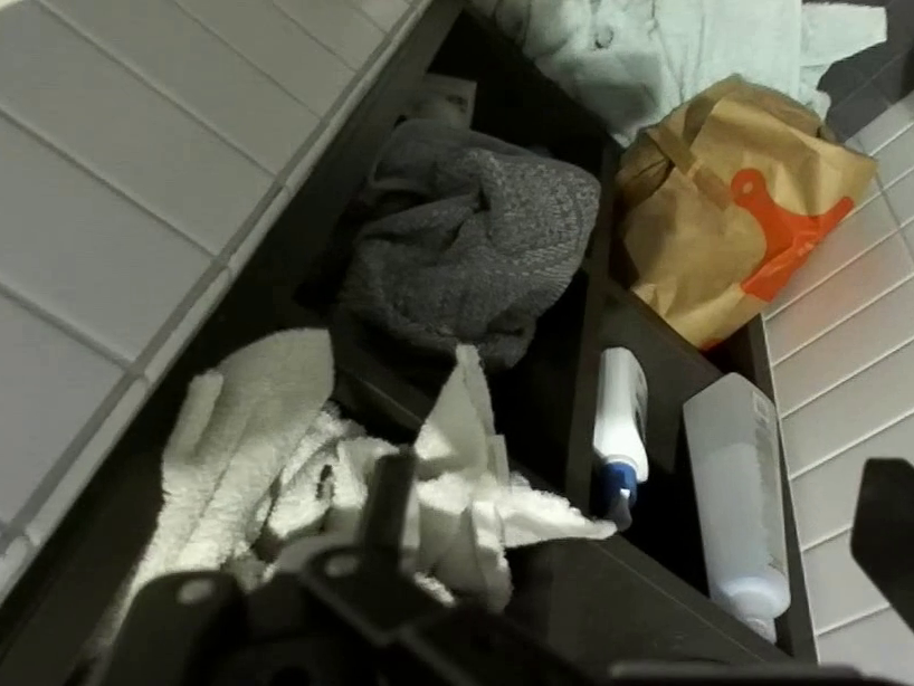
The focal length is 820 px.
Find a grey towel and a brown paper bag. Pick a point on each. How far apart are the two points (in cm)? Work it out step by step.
Grey towel: pixel (482, 239), depth ~ 52.4 cm
Brown paper bag: pixel (698, 224), depth ~ 68.0 cm
Gap in the image plane ~ 18.4 cm
Depth gap = 68.0 - 52.4 = 15.6 cm
Straight-line distance = sqrt(gap in the image plane**2 + depth gap**2) = sqrt(18.4**2 + 15.6**2) = 24.1 cm
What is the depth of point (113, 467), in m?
0.29
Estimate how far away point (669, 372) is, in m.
0.65
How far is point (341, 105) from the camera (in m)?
0.46
